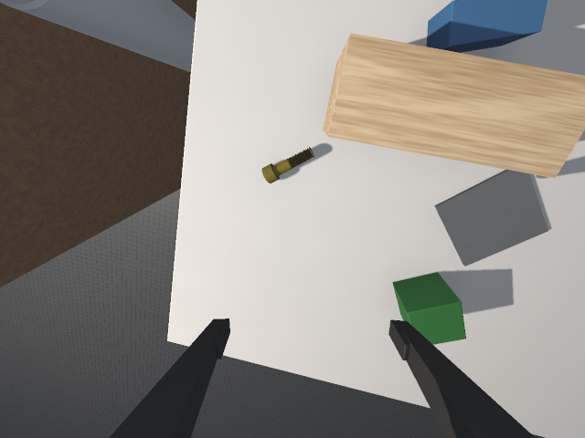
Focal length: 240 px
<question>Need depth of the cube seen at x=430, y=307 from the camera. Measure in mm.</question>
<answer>259</answer>
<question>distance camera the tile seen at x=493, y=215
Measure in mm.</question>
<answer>266</answer>
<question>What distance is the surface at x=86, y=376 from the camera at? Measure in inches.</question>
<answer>67.5</answer>
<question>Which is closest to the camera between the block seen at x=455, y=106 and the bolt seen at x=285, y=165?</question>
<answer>block</answer>
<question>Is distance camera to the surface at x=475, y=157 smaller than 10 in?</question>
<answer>Yes</answer>
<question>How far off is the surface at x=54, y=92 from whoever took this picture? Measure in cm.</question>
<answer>40.4</answer>
